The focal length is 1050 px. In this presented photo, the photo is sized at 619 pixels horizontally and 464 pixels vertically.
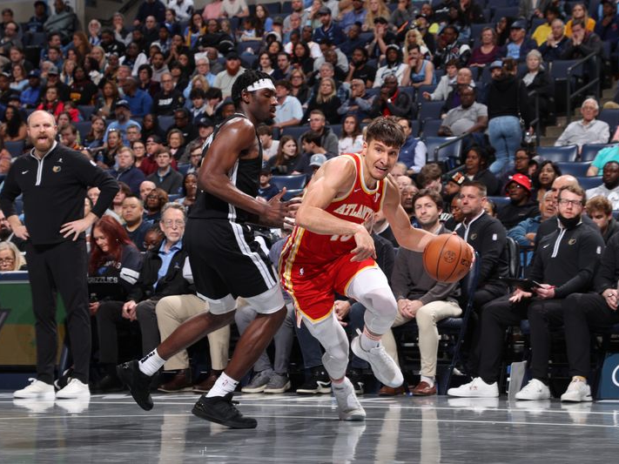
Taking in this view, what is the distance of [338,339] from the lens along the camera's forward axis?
588 centimetres

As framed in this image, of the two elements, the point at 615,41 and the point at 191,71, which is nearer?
the point at 615,41

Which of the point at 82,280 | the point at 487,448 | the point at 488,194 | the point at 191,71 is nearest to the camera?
the point at 487,448

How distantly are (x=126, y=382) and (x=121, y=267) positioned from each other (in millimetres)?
3254

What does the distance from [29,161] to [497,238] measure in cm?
367

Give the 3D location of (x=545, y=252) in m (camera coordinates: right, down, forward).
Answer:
(1.82, 0.15, 8.04)

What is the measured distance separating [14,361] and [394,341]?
3.31 metres

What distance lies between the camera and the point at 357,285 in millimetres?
5747

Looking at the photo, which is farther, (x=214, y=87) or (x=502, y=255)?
(x=214, y=87)

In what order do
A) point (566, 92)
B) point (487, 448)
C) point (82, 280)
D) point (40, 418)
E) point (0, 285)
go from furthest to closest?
point (566, 92) → point (0, 285) → point (82, 280) → point (40, 418) → point (487, 448)

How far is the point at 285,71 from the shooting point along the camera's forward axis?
613 inches

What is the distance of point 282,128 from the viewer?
1408 centimetres

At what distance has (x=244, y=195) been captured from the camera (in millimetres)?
5459

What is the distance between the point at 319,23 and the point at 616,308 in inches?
414

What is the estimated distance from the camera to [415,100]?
14090mm

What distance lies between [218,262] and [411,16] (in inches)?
448

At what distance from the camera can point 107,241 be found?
9.22 m

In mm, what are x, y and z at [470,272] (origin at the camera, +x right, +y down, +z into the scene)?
(1264, 314, 8201)

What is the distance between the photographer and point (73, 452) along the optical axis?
4.68 meters

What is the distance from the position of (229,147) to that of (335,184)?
59 cm

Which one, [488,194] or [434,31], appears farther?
[434,31]

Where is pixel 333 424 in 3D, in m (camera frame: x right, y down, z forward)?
(0.13, 1.06, 5.80)

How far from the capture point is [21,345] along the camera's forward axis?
355 inches
